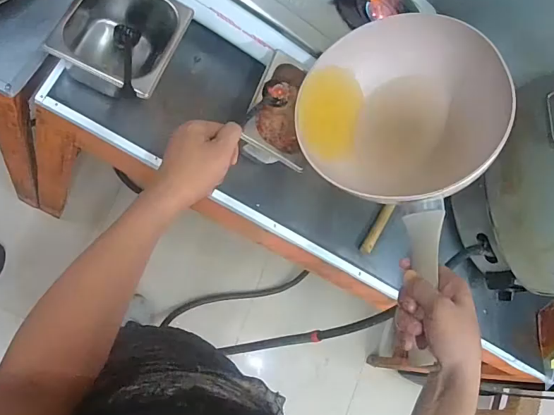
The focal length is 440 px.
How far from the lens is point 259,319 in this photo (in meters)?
1.670

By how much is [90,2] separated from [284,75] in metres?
0.332

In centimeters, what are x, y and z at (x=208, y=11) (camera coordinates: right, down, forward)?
(-10.5, -31.9, 65.0)

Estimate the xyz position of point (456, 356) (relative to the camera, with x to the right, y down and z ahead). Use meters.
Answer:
(0.173, 0.139, 0.371)

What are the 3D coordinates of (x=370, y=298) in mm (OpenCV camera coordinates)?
(194, 185, 865)

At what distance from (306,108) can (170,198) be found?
304 millimetres

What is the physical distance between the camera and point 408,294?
0.422m

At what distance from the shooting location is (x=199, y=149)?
1.358 ft

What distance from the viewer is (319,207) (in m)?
0.763

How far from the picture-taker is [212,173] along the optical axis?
1.404ft

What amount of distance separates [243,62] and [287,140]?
17.4 centimetres

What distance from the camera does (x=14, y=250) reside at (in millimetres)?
1243

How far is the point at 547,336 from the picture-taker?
1.110m

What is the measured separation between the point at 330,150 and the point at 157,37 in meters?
0.326

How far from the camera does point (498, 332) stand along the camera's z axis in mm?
987

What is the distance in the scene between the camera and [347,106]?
25.52 inches
